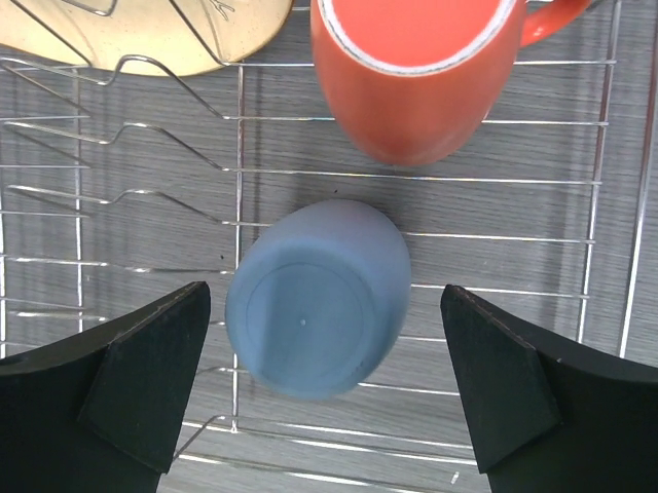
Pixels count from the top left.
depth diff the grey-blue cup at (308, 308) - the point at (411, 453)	-137 millimeters
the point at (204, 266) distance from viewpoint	269 millimeters
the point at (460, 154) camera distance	235 millimeters
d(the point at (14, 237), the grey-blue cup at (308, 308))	282 millimeters
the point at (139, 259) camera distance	276 millimeters
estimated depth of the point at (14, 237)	290 millimeters
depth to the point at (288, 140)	251 millimeters
